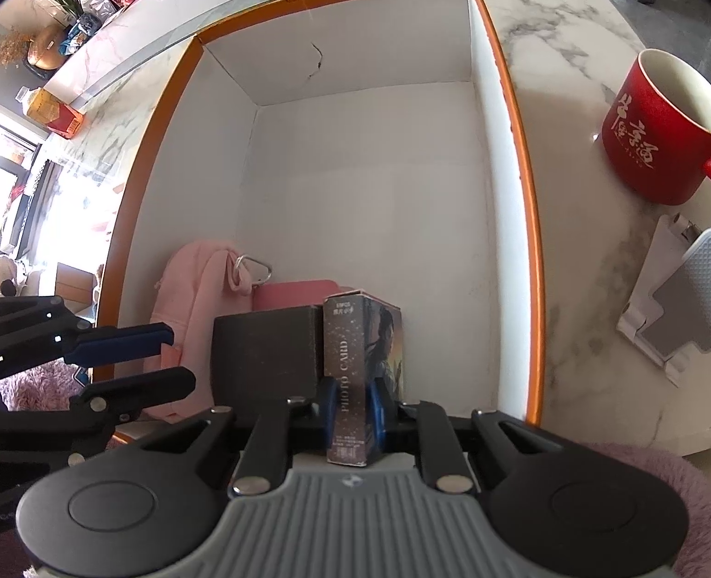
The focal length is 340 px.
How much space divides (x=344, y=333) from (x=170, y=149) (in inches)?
7.07

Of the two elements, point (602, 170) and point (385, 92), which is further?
point (385, 92)

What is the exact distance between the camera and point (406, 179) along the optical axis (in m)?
0.24

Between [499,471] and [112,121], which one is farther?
[112,121]

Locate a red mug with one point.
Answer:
(655, 136)

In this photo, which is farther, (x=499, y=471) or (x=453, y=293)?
(x=453, y=293)

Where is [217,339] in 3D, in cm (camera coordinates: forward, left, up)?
(18.5, 7.9, -2.8)

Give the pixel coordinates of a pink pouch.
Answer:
(195, 293)

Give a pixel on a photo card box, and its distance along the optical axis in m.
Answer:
[360, 344], 0.136 m

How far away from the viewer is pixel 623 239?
18.2cm

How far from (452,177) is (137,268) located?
218 millimetres

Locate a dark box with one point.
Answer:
(264, 353)

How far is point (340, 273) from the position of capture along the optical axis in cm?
23.9

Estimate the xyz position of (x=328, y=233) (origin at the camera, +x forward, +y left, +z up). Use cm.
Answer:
(24.8, 2.0, 4.1)

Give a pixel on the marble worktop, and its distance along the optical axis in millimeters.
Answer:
(581, 279), 188 millimeters

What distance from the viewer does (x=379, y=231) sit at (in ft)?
0.78

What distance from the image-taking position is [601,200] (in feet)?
0.63

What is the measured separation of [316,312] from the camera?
16.7 cm

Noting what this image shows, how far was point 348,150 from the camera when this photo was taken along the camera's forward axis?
0.26 m

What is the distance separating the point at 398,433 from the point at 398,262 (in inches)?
6.03

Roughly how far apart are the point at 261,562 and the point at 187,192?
0.24 m

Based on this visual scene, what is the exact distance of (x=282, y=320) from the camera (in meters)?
0.17
